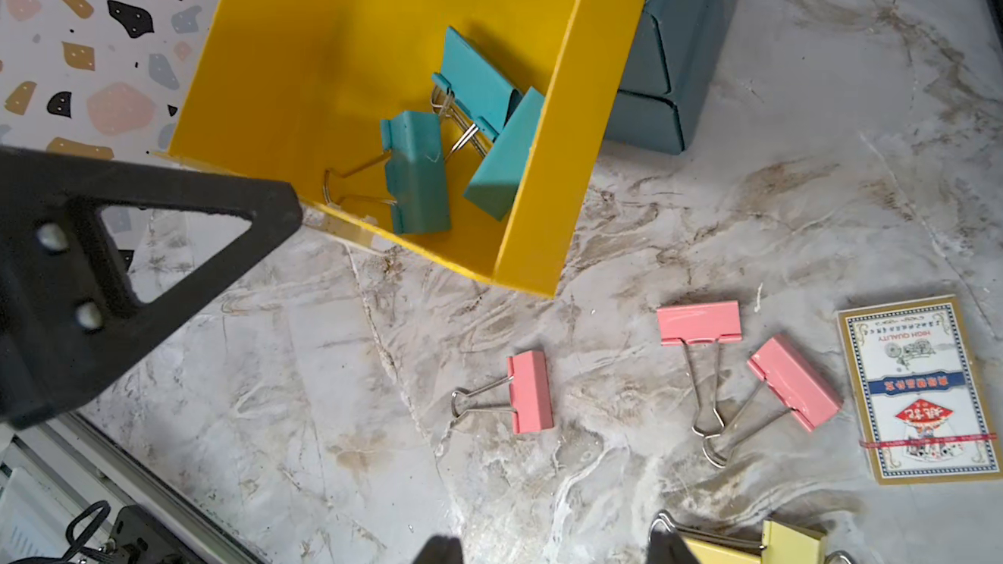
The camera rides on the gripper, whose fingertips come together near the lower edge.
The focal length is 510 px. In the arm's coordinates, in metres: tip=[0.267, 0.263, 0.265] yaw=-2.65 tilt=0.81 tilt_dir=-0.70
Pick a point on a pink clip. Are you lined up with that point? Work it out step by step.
Pink clip: at (776, 362)
Where the gripper would land, going straight down: (704, 466)
Offset right in the picture ~ 0.047 m
Offset up in the picture ~ 0.056 m
Picture right, in the arm's axes = (cos(yaw), sin(yaw)) = (cos(-2.65), sin(-2.65)) = (-0.882, -0.472)
Picture up, in the arm's axes = (-sin(yaw), cos(yaw)) = (0.472, -0.882)
Move = offset right * picture right + offset up * picture up = 0.047 * (-0.882, -0.472) + 0.056 * (0.472, -0.882) = (-0.015, -0.072) m
Target = tip + move = (0.267, 0.263) + (-0.015, -0.072) = (0.252, 0.191) m
Distance to move = sqrt((-0.015)**2 + (-0.072)**2) = 0.074 m
Lined up (within 0.02 m)? 0.074 >= 0.02, so no
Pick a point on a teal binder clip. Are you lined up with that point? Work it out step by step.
Teal binder clip: at (412, 157)
Where the gripper would land, going straight down: (704, 466)
Offset right in the picture ~ -0.096 m
Offset up in the picture ~ 0.128 m
Picture right, in the arm's axes = (cos(yaw), sin(yaw)) = (cos(-2.65), sin(-2.65)) = (-0.882, -0.472)
Picture up, in the arm's axes = (-sin(yaw), cos(yaw)) = (0.472, -0.882)
Move = offset right * picture right + offset up * picture up = -0.096 * (-0.882, -0.472) + 0.128 * (0.472, -0.882) = (0.145, -0.068) m
Target = tip + move = (0.267, 0.263) + (0.145, -0.068) = (0.412, 0.195) m
Distance to move = sqrt(0.145**2 + (-0.068)**2) = 0.160 m
Lined up (within 0.02 m)? 0.160 >= 0.02, so no
